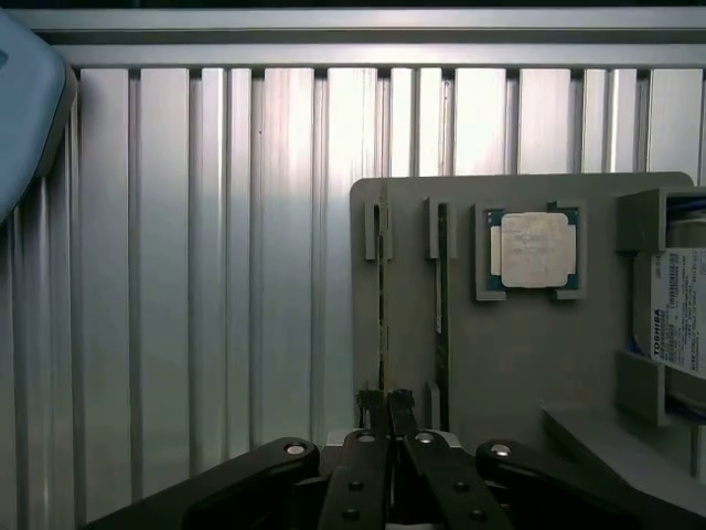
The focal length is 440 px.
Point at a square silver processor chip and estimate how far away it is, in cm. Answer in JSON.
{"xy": [535, 250], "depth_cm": 24.9}
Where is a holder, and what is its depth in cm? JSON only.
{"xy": [507, 363], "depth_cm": 26.5}
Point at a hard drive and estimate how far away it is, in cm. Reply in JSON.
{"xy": [674, 315], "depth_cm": 22.0}
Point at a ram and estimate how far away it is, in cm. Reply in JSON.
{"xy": [384, 298], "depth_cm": 26.5}
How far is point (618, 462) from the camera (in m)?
0.20
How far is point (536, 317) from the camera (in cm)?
26.3
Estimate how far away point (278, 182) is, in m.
0.28
